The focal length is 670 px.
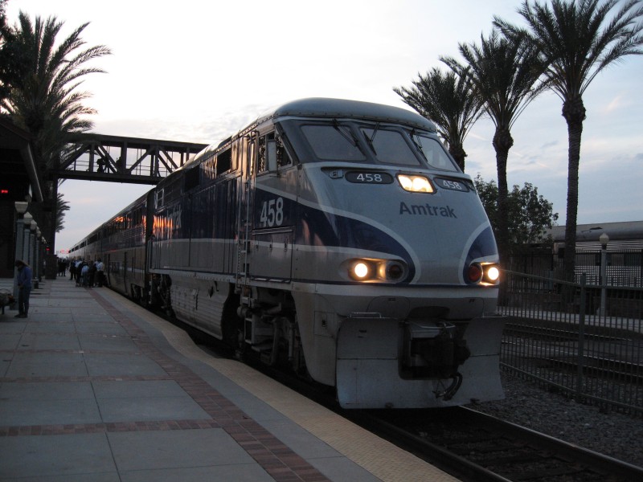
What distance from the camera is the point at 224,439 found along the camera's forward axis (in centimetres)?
576

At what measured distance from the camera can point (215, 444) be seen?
18.4 ft

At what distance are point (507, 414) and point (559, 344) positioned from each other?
164 centimetres

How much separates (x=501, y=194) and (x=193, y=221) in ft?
55.6

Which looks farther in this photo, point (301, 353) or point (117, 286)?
point (117, 286)

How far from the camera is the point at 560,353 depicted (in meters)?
9.19

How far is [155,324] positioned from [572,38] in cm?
1616

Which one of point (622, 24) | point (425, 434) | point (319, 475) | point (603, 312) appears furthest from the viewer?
point (622, 24)

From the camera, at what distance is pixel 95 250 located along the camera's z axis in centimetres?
4141

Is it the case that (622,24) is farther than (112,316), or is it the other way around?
(622,24)

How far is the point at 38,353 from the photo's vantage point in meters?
10.6

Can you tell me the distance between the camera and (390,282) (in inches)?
270

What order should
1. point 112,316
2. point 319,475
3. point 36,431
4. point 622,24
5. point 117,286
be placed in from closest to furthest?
point 319,475 → point 36,431 → point 112,316 → point 622,24 → point 117,286

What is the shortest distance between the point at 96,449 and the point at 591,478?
4.13 meters

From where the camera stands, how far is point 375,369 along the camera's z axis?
22.6 ft

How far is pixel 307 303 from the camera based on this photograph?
7.25m

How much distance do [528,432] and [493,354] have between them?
46.5 inches

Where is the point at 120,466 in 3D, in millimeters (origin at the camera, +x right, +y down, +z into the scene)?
(-1502, 1682, 4980)

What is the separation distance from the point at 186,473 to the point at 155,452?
0.58m

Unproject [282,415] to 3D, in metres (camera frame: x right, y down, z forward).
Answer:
(-0.39, 1.76, 6.71)

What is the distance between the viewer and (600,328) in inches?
333

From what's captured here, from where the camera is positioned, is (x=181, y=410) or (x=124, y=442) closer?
(x=124, y=442)

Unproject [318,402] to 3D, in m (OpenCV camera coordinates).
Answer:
(-0.03, 1.99, 8.26)
